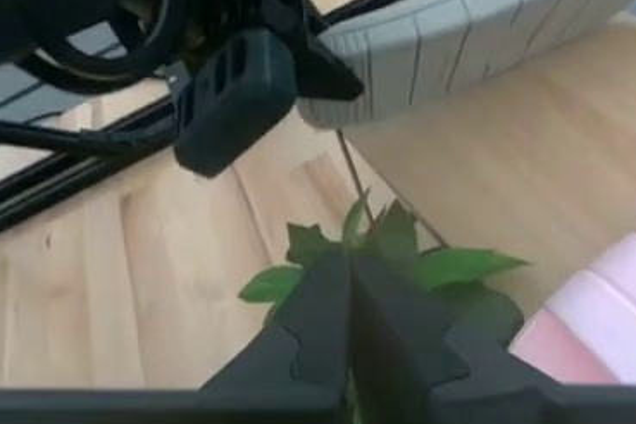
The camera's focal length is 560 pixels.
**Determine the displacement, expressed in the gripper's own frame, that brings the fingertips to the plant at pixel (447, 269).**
right by 0.054 m, then down by 0.070 m, then forward by 0.117 m

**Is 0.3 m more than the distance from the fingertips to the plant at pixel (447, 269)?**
yes

